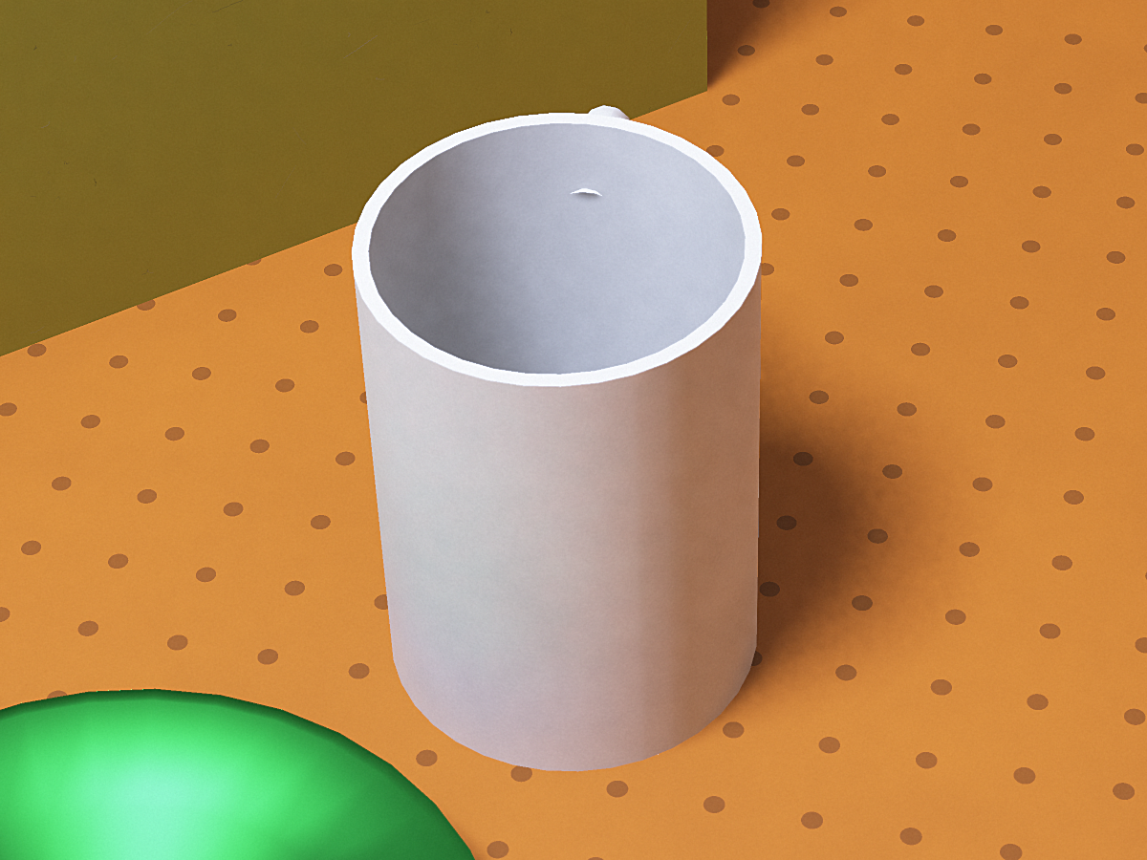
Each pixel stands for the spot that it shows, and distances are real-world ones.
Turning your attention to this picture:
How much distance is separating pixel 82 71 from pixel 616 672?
0.180 m

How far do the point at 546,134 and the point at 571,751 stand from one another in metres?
0.120

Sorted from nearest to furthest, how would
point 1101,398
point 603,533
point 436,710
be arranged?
point 603,533
point 436,710
point 1101,398

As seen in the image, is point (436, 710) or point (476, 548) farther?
point (436, 710)

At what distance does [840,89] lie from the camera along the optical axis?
81.0 centimetres

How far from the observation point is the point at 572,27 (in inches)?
30.54

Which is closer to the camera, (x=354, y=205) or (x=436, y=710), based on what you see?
(x=436, y=710)

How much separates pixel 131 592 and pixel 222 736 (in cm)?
6.2

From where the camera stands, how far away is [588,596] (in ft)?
2.058

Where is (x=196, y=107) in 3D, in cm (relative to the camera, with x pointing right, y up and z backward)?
(-8.2, 7.0, -73.5)

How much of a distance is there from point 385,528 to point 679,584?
0.059 meters

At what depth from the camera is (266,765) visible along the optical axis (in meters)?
0.646

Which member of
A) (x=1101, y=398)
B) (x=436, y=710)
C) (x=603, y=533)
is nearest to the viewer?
(x=603, y=533)

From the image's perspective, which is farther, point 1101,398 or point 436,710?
point 1101,398

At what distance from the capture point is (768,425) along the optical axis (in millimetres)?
730

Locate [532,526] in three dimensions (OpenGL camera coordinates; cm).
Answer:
(-0.7, -1.7, -61.4)

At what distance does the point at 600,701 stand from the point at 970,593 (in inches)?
3.55

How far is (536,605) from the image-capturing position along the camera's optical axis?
2.064ft

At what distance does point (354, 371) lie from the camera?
0.746 meters

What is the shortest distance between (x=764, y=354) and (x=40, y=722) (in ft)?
0.616

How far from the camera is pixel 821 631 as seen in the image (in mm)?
687

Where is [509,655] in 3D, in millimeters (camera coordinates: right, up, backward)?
(-12, -43, -641)

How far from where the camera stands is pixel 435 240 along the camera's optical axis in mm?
647
